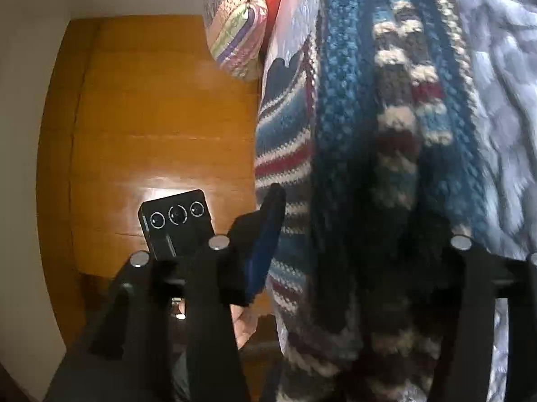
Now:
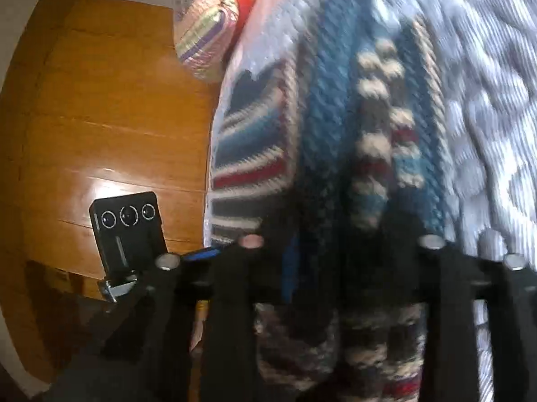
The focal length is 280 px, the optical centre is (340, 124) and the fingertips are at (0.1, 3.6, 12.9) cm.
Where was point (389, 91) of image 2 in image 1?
[407, 54]
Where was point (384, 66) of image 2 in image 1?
[400, 29]
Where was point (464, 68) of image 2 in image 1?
[485, 14]
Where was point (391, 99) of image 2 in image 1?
[410, 60]
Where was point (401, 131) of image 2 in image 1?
[425, 89]
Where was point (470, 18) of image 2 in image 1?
out of view
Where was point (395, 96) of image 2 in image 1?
[416, 55]
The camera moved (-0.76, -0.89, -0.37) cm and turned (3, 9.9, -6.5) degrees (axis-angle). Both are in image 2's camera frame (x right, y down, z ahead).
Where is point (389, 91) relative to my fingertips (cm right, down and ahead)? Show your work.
In image 1: (407, 54)
Lens distortion: too large to triangulate
Depth ≈ 12.8 cm
Right of the camera = (x - centre x) * depth / focal length = (389 - 340) * 12.8 / 280 = 2.2 cm
Down from the camera = (y - centre y) * depth / focal length = (91 - 124) * 12.8 / 280 = -1.5 cm
From the fingertips = (right, down, depth) - fingertips = (2.2, -1.5, 12.8) - (0.1, 3.6, 12.9) = (2.1, -5.1, -0.1) cm
Would the fingertips close on that exact spot? no
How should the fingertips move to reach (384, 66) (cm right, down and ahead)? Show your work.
In image 1: (400, 29)
Lens distortion: too large to triangulate
Depth ≈ 13.6 cm
Right of the camera = (x - centre x) * depth / focal length = (384 - 340) * 13.6 / 280 = 2.1 cm
Down from the camera = (y - centre y) * depth / focal length = (66 - 124) * 13.6 / 280 = -2.8 cm
From the fingertips = (right, down, depth) - fingertips = (2.1, -2.8, 13.6) - (0.1, 3.6, 12.9) = (2.0, -6.4, 0.7) cm
Would the fingertips close on that exact spot? no
